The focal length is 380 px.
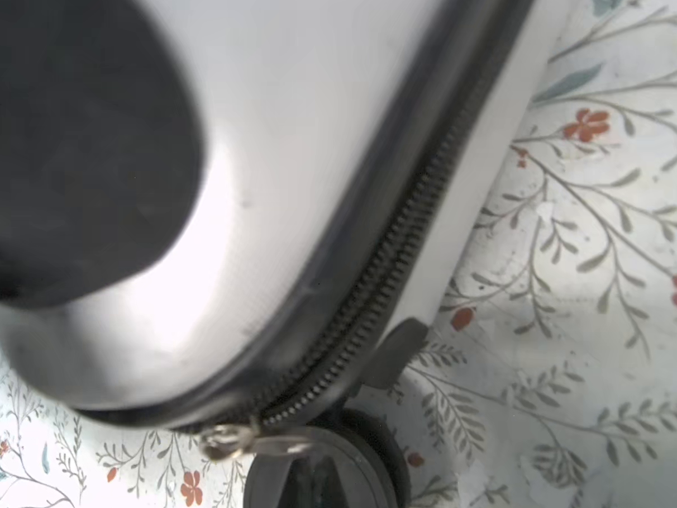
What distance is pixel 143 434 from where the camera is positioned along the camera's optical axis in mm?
239

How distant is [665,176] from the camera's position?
6.01 inches

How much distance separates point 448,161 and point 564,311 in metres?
0.105

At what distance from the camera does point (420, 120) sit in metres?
0.070

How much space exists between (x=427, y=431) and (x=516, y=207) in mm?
100

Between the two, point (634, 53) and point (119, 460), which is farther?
point (119, 460)

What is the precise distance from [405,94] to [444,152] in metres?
0.016

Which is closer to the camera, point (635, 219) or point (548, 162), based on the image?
point (635, 219)

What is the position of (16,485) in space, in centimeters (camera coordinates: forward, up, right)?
(28.9, -18.1, -26.9)

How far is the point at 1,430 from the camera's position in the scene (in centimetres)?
32.5

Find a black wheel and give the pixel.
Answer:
(382,461)

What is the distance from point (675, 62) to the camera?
0.163m

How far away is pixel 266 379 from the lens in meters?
0.070

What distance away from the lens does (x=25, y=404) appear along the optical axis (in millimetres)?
317

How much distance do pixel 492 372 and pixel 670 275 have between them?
69 millimetres

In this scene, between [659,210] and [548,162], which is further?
[548,162]

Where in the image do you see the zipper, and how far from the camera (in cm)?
[400, 246], 7.9 cm

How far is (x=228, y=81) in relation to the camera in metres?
0.045

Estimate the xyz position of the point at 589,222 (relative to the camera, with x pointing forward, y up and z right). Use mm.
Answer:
(159, 12, 100)
